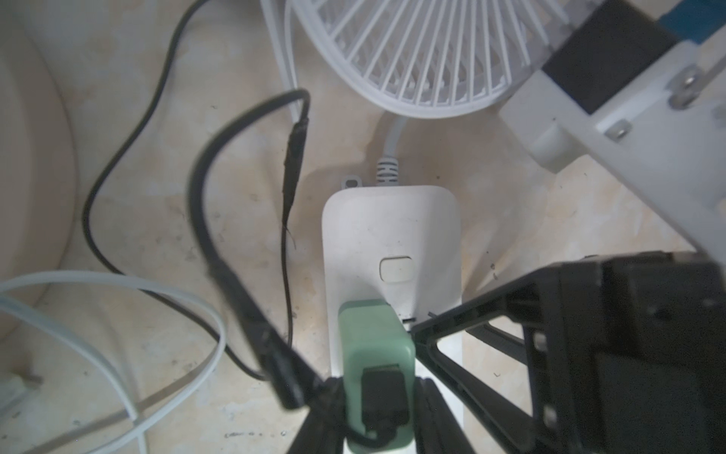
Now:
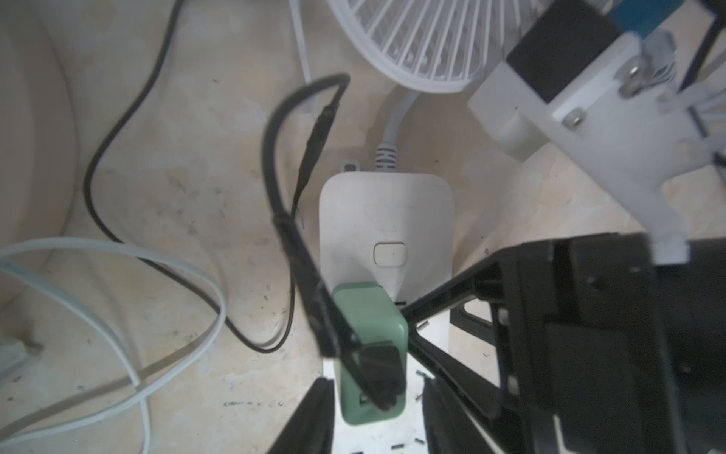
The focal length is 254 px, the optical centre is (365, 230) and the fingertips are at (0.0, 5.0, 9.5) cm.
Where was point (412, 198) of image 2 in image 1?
[417, 211]
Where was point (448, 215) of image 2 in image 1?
[455, 227]
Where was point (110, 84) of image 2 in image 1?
[111, 115]
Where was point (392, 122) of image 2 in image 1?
[391, 136]
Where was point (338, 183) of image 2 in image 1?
[340, 200]
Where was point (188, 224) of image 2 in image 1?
[187, 250]
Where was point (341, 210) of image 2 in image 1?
[344, 227]
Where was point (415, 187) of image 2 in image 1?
[420, 200]
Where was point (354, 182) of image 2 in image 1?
[356, 198]
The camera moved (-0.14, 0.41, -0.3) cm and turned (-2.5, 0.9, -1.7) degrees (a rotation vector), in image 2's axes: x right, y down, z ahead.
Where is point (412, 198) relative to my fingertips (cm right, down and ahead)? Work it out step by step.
In image 1: (417, 211)
Lens distortion: small
With the camera's turn undone = (417, 211) rotated by (2.5, -0.9, 1.7) degrees = (414, 201)
Parallax in y = 201 - 198 = 3 px, too small to triangulate
Depth ≈ 12.5 cm
Right of the camera = (x - centre x) · depth / focal length = (412 - 365) · 12.5 / 254 = 2.3 cm
Down from the camera = (y - centre y) · depth / focal length = (198 - 230) · 12.5 / 254 = -1.6 cm
Offset = (right, down, depth) - fingertips = (2.3, -1.6, 12.5) - (0.0, 5.0, 9.5) = (2.3, -6.6, 3.0) cm
Would the fingertips close on that exact spot? no
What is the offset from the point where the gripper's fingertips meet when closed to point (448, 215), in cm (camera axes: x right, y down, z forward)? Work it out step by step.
In image 1: (455, 227)
Lens distortion: small
With the camera's turn undone = (455, 227) rotated by (2.5, -0.9, 1.7) degrees = (451, 219)
Parallax in y = 219 - 215 = 4 px, too small to triangulate
Depth ≈ 13.0 cm
Right of the camera = (x - centre x) · depth / focal length = (448 - 365) · 13.0 / 254 = 4.2 cm
Down from the camera = (y - centre y) · depth / focal length = (215 - 230) · 13.0 / 254 = -0.8 cm
Offset = (right, down, depth) - fingertips = (4.2, -0.8, 13.0) - (0.0, 5.0, 9.5) = (4.2, -5.8, 3.5) cm
Would the fingertips close on that exact spot? no
